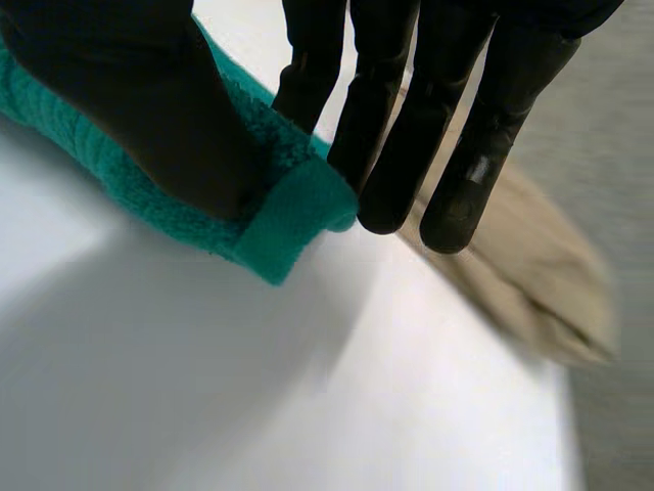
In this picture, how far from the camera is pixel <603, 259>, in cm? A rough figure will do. 63cm.
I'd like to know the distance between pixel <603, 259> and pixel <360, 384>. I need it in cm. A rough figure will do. 61cm.
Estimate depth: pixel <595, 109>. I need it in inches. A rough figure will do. 22in.
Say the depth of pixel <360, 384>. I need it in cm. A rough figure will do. 20cm.
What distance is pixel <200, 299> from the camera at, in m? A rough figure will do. 0.16m.
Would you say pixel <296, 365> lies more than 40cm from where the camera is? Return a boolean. False
